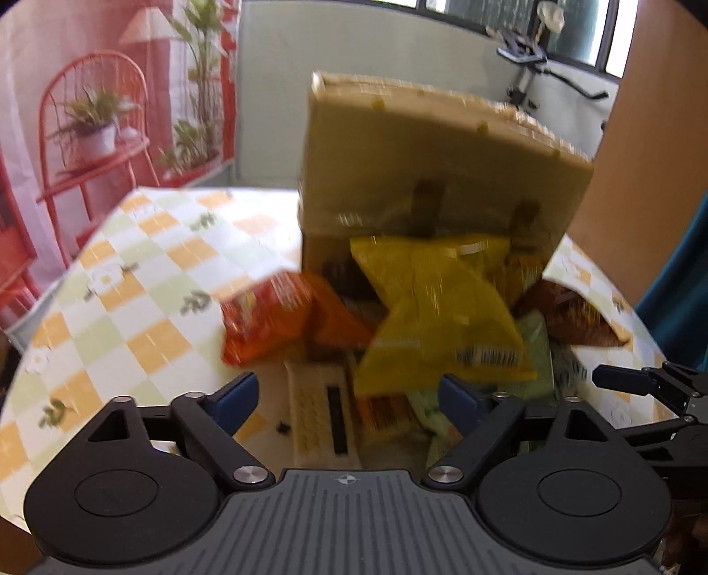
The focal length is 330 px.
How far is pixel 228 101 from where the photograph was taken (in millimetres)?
1173

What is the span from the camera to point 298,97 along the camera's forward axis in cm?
134.0

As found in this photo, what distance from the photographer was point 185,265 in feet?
1.039

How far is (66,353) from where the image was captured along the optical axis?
0.219m

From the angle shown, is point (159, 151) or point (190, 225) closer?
point (190, 225)

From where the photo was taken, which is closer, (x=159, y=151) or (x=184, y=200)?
(x=184, y=200)

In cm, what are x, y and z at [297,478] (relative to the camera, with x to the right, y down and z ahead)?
(-1.0, 3.6, 6.1)

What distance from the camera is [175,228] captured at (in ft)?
1.202

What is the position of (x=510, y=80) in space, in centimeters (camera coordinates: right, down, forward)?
(94.1, -126.0, 139.3)

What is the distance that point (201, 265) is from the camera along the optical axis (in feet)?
1.044

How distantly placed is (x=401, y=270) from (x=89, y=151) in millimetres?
964

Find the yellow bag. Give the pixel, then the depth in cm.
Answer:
(438,319), 19.5 cm

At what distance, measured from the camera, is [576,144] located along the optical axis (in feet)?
3.260

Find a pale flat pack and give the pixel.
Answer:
[319,412]

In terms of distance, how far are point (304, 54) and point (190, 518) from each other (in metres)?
1.670

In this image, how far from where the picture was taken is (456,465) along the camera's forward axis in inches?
2.51

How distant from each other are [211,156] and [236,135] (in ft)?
0.686

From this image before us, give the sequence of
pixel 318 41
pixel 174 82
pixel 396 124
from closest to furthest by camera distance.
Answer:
pixel 396 124
pixel 174 82
pixel 318 41

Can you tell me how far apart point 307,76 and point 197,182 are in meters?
0.712
